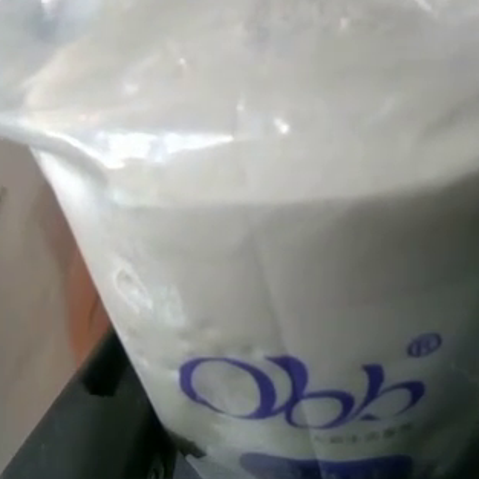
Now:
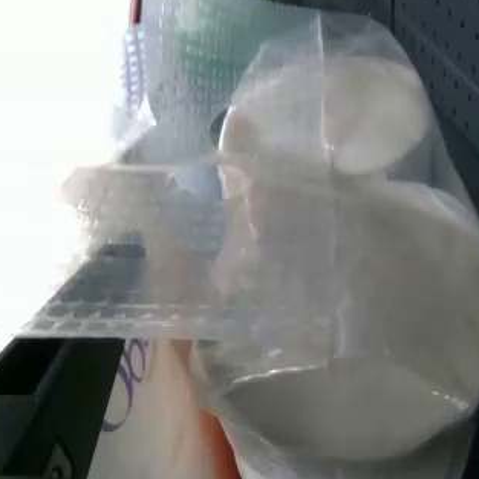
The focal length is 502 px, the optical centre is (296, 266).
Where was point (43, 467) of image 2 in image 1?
on the gripper
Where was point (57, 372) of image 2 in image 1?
on the gripper
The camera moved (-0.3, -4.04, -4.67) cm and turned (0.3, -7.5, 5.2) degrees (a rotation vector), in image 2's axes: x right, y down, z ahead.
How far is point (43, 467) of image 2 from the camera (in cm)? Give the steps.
Same point in image 1: it moves with the camera, so can't triangulate
Depth ~ 7.4 cm
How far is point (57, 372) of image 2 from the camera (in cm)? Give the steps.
Same point in image 1: it moves with the camera, so can't triangulate
Depth ~ 7.9 cm
